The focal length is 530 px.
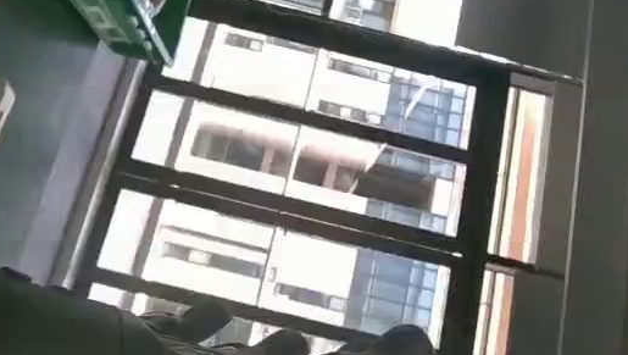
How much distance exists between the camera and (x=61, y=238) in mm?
2414

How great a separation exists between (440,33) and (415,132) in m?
0.613

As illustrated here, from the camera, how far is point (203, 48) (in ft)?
10.145

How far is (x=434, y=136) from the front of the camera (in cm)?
297.1

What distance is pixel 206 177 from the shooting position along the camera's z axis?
2870 mm

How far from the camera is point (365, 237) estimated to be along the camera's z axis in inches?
111.27

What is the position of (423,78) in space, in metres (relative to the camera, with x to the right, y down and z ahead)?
(0.620, -0.559, 3.061)

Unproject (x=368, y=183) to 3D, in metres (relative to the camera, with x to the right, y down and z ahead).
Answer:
(0.297, 0.036, 2.910)

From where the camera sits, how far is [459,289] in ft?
8.988

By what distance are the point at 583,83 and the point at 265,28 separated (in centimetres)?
177.9

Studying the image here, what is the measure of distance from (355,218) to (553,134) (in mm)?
1157

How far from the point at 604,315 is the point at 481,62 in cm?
144.6

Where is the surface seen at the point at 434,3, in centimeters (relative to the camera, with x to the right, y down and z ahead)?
(70.1, -101.6, 316.1)

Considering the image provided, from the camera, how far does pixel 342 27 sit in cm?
296.8

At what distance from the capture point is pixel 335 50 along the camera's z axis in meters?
3.085

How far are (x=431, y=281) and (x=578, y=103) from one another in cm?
126.7

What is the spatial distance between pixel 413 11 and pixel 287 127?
1.015 metres

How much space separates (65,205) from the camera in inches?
93.18
